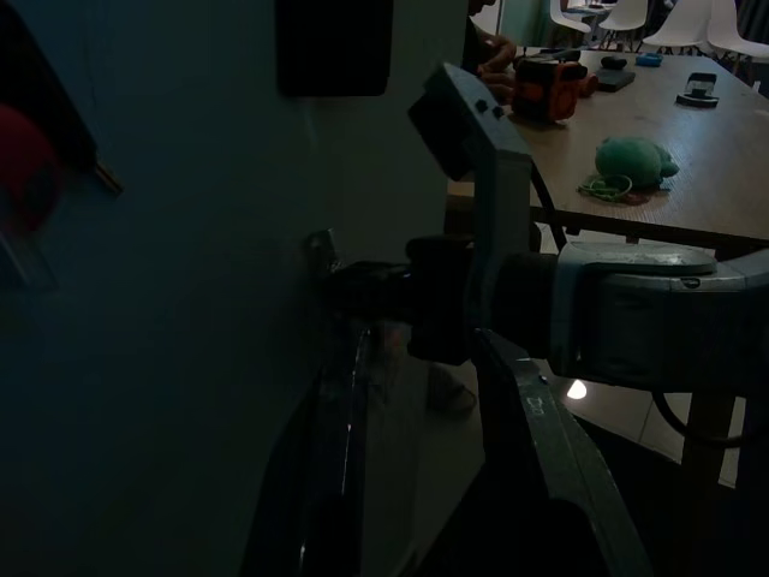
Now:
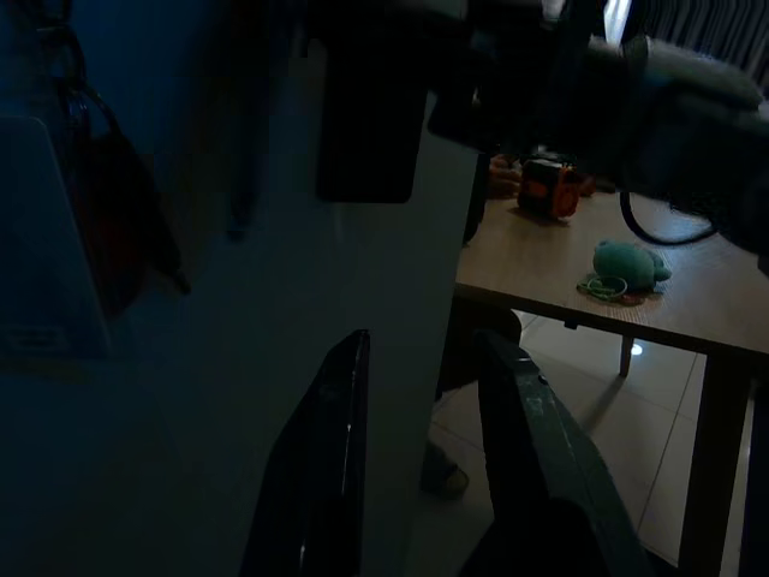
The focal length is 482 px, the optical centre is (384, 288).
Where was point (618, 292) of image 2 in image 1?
[622, 191]
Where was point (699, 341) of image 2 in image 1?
[709, 235]
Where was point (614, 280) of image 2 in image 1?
[618, 179]
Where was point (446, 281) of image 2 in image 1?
[438, 191]
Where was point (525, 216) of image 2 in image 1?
[521, 123]
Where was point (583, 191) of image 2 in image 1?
[582, 89]
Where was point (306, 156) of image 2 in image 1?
[262, 41]
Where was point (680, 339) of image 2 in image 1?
[689, 235]
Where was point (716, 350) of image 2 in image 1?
[727, 242]
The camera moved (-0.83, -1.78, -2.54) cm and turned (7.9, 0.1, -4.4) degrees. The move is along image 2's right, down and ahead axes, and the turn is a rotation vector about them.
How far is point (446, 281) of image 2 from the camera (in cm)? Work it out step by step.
Same point in image 1: (438, 191)
Lens distortion: small
Without the rotation = (438, 191) rotated by (-7.9, -0.1, 4.4) degrees = (441, 263)
Shift in y = 263 − 281 = -18 px
Pixels from centre = 263 − 288 = -25 px
Depth = (focal length × move down − pixels from centre × move ahead) / shift = (482 × (-1.78) − (-25) × (-2.54)) / (-18) = (-857.96 − 63.5) / (-18) = -921.46 / (-18) = 51.2 cm
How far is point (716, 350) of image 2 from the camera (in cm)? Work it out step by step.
Same point in image 1: (727, 242)
Lens distortion: small
Without the rotation = (727, 242) rotated by (-7.9, -0.1, 4.4) degrees = (726, 335)
Shift in y = 335 − 350 = -15 px
Pixels from centre = 335 − 288 = 47 px
Depth = (focal length × move down − pixels from centre × move ahead) / shift = (482 × (-1.78) − 47 × (-2.54)) / (-15) = (-857.96 − (-119.38)) / (-15) = -738.58 / (-15) = 49.2 cm
